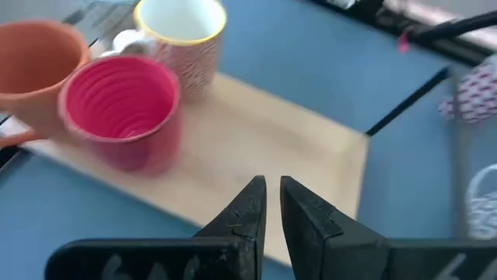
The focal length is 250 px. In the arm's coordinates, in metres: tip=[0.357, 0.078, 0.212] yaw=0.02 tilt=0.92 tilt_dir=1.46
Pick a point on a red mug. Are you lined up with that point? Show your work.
Red mug: at (120, 109)
Where the gripper would land if lowered vertically: (229, 256)
Gap right in the picture ≈ -0.119 m
Gap up in the picture ≈ 0.110 m
Picture right, in the arm's axes = (cos(yaw), sin(yaw)) = (cos(0.02), sin(0.02)) = (1.000, 0.020)
Picture up, in the arm's axes = (-sin(yaw), cos(yaw)) = (-0.020, 1.000)
Move = gap right × picture right + gap up × picture up = -0.119 × (1.000, 0.020) + 0.110 × (-0.020, 1.000) = (-0.121, 0.108) m
Goal = tip + move = (0.357, 0.078) + (-0.121, 0.108) = (0.236, 0.186) m
Distance to move = √((-0.121)² + 0.108²) = 0.162 m
Lined up (within 0.02 m)? 0.162 ≥ 0.02, so no
